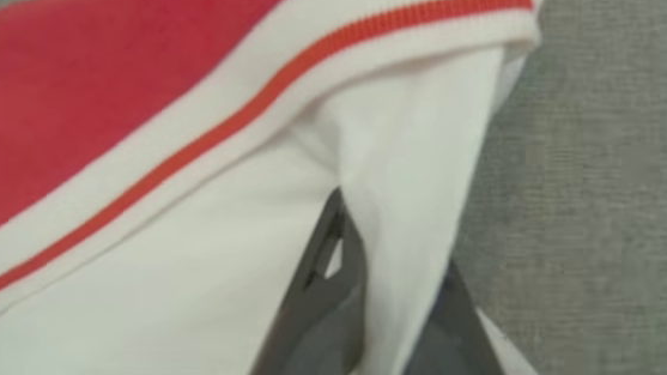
In camera coordinates, the spot at column 652, row 241 has a depth of 14.2 cm.
In camera coordinates, the spot at column 666, row 300 has a depth of 13.8 cm.
The Euclidean distance from the spot at column 538, row 183 to the spot at column 616, row 294 measures 3.2 cm.
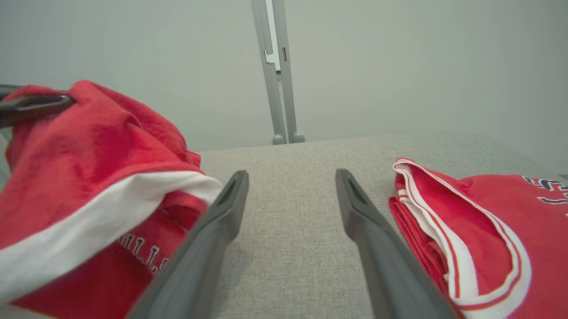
In camera coordinates, the spot at column 138, row 142 has a depth of 15.1 cm.
In camera coordinates, the spot at column 488, row 201 has a depth of 21.3 cm.
The Euclidean distance from the spot at column 368, row 48 to the spot at column 488, row 201 measures 51.7 cm.
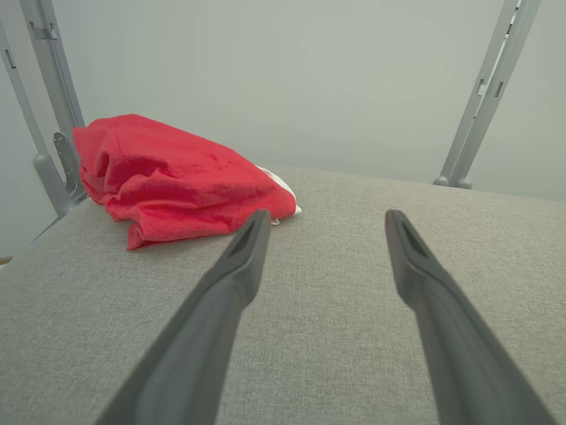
In camera coordinates, the spot at column 66, row 301 has a depth of 25.0 cm.
In camera coordinates, the spot at column 325, row 328 has a depth of 22.6 cm.
The Euclidean distance from the spot at column 325, row 328 to the spot at column 66, row 301 measures 21.0 cm.
